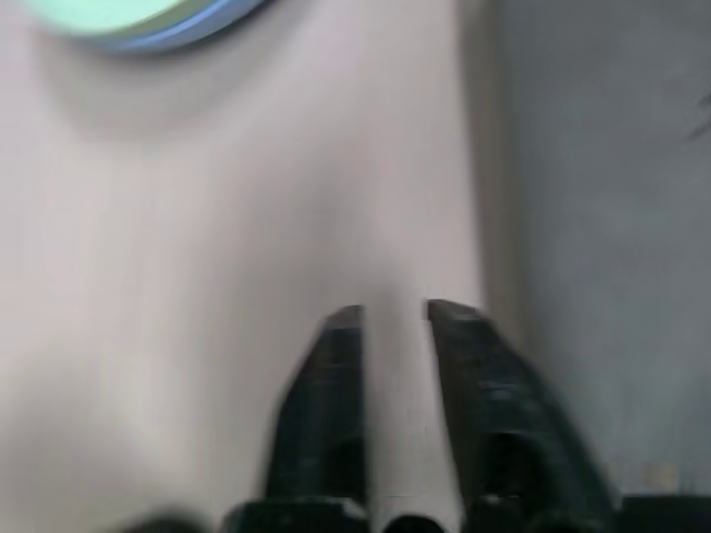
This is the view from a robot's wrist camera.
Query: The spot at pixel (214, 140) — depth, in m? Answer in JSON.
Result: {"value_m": 0.183}
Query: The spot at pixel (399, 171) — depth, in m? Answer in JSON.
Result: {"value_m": 0.153}
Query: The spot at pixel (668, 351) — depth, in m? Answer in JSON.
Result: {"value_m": 0.110}
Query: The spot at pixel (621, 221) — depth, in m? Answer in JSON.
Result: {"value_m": 0.118}
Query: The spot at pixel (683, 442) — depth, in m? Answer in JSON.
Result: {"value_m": 0.107}
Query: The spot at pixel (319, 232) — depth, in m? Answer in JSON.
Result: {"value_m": 0.162}
